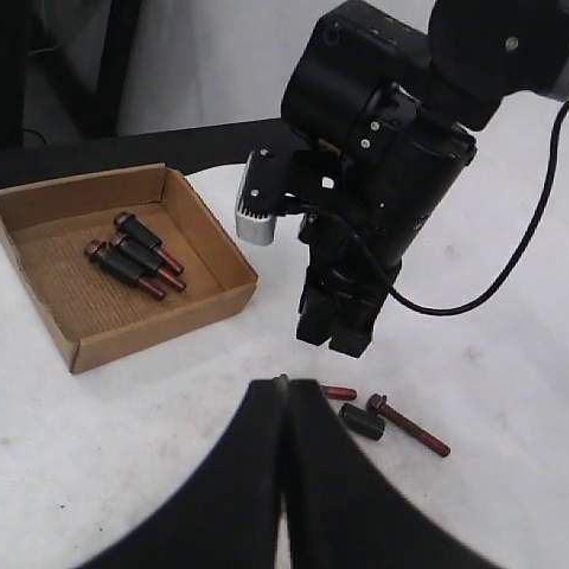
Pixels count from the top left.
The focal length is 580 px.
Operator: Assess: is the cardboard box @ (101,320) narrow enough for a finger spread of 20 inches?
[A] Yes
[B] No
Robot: A
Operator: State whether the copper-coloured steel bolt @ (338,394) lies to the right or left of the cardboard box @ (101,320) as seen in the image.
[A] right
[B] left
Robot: A
